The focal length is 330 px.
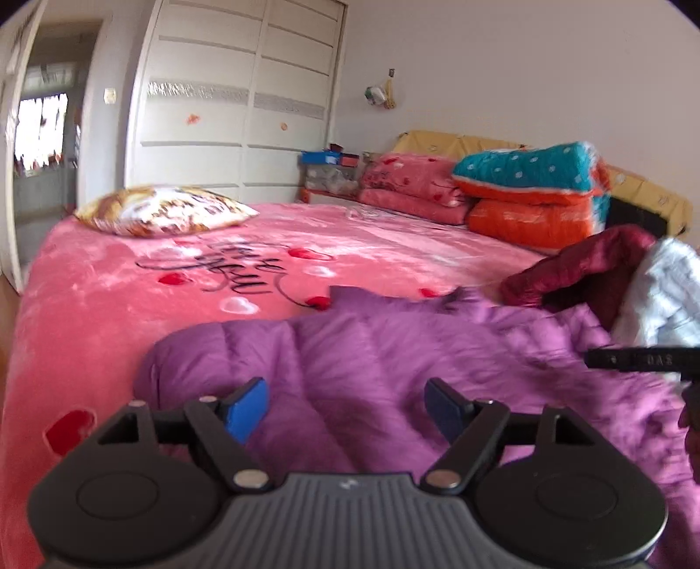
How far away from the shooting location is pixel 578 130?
46.85 inches

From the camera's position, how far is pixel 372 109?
201.3 centimetres

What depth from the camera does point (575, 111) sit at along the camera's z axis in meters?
1.165

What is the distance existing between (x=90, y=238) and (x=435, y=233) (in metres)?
1.022

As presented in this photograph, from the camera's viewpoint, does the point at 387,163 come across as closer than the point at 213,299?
No

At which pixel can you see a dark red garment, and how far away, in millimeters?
(582,267), 403 millimeters

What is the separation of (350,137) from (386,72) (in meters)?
0.581

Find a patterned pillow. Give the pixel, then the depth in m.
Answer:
(166,210), 0.535 m

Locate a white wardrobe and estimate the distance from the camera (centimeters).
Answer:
[236, 96], 169.9 centimeters

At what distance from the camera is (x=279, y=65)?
1785 millimetres

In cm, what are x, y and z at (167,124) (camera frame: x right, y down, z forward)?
(-105.2, -106.8, 147.3)

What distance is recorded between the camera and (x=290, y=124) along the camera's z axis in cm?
208.2

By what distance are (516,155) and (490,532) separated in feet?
4.396

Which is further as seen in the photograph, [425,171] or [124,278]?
[425,171]

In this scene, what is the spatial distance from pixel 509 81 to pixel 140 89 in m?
2.088

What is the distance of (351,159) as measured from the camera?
2.152m

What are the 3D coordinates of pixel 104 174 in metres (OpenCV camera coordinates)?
(-1.651, -0.903, 1.621)

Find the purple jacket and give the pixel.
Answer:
(394,342)

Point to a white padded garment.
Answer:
(661, 293)

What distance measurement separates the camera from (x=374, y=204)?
1.596 m

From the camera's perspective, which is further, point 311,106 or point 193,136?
point 311,106

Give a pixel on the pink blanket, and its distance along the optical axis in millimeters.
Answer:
(110, 280), 341 millimeters

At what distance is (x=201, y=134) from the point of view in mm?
1655
